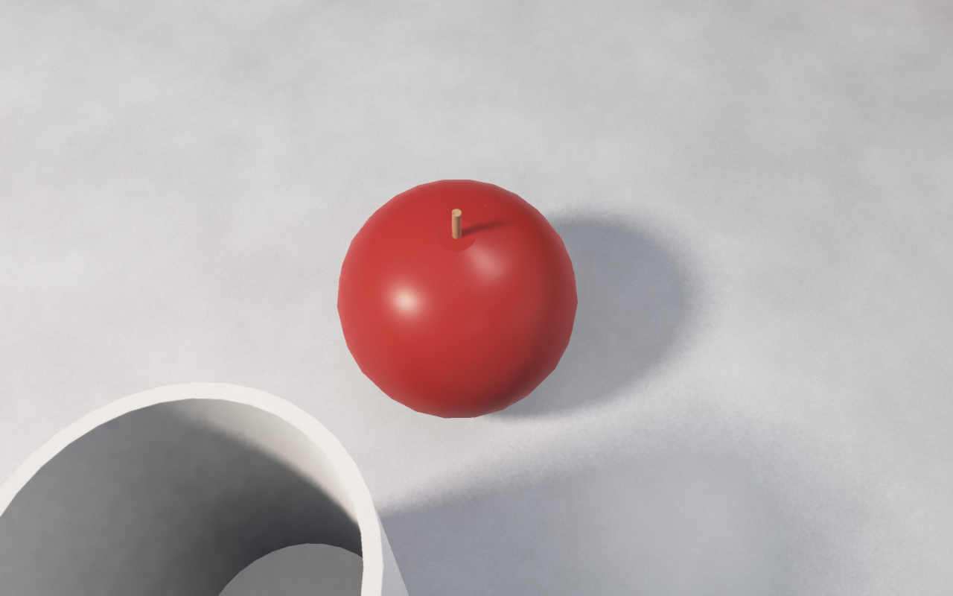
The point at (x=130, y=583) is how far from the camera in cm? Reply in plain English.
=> The depth is 16.7 centimeters.
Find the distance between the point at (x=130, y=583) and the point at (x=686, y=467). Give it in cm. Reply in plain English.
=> Estimated: 16.3 centimeters.
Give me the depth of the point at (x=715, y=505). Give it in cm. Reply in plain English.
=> 23.7 centimeters from the camera.
